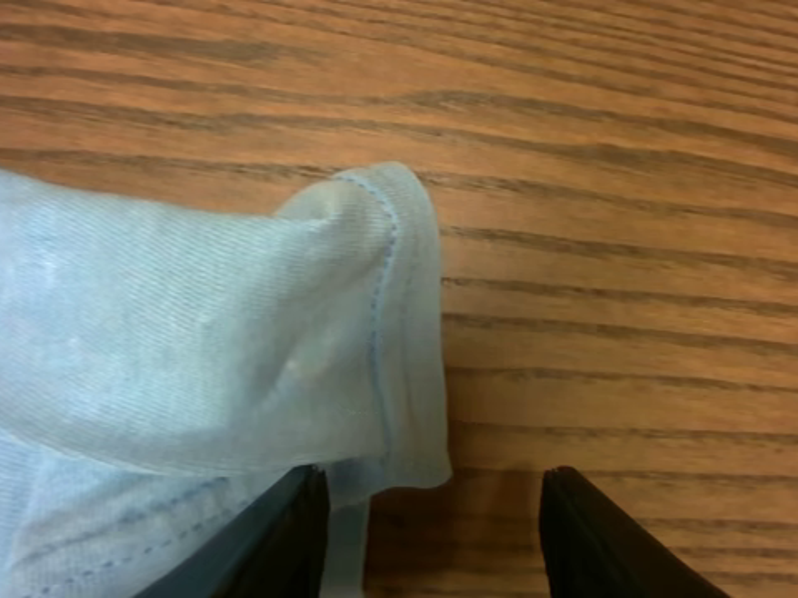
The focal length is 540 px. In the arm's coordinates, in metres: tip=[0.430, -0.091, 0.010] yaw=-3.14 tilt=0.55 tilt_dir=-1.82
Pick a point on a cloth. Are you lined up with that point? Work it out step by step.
Cloth: at (165, 351)
Spot straight below the gripper: (418, 472)
Error right in the picture ~ -0.050 m
Error up in the picture ~ 0.025 m
Picture right, in the arm's axes = (cos(yaw), sin(yaw)) = (cos(-3.14), sin(-3.14)) = (-1.000, -0.002)
Picture up, in the arm's axes = (-sin(yaw), cos(yaw)) = (0.002, -1.000)
Move = error right * picture right + error up * picture up = -0.050 * (-1.000, -0.002) + 0.025 * (0.002, -1.000) = (0.050, -0.025) m
Goal = tip + move = (0.430, -0.091) + (0.050, -0.025) = (0.480, -0.116) m
Length of the move = sqrt(0.050**2 + (-0.025)**2) = 0.056 m
Lined up (within 0.02 m)? 0.056 >= 0.02, so no
